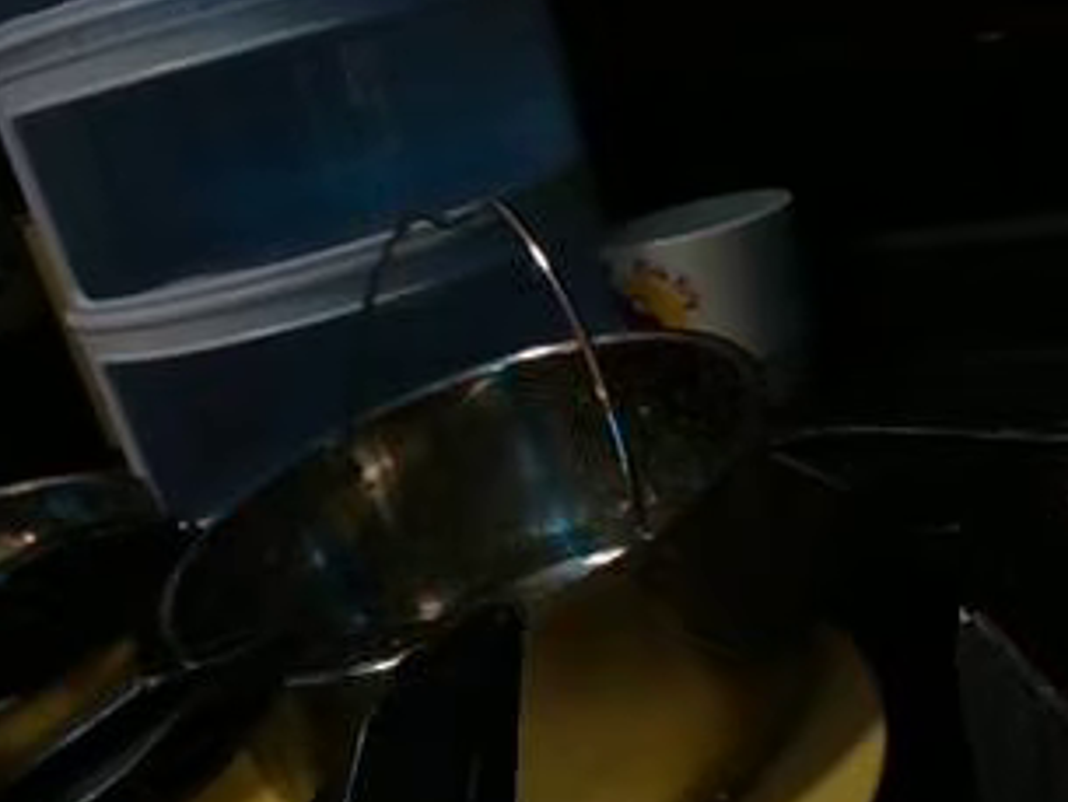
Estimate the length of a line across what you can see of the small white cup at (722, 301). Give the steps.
Real size ≈ 6.6 cm
Opposite edges: (643, 314), (802, 288)
Apparent size = sqrt((802 - 643)^2 + (314 - 288)^2) = 161 px
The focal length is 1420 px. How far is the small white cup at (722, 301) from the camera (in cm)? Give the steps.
Distance from the camera = focal length * real size / apparent size = 1420 * 6.6 / 161 = 58.2 cm
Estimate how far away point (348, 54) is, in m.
0.511
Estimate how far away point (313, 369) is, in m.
0.542
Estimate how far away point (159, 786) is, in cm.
25.3
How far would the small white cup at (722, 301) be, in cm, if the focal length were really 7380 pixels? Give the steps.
Distance from the camera = focal length * real size / apparent size = 7380 * 6.6 / 161 = 302.5 cm
